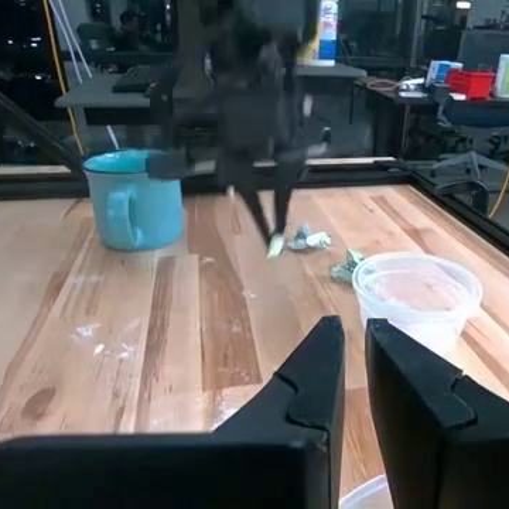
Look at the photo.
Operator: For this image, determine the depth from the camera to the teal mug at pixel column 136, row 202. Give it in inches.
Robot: About 19.3 in
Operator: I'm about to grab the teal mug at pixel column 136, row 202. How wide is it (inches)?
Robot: About 3.7 in
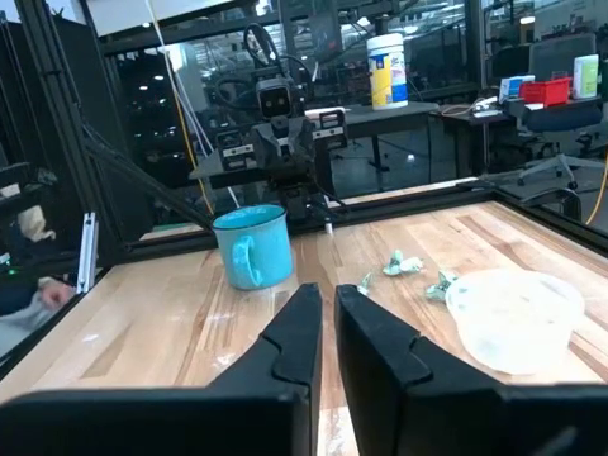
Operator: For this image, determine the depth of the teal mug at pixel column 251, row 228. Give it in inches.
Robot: About 21.0 in
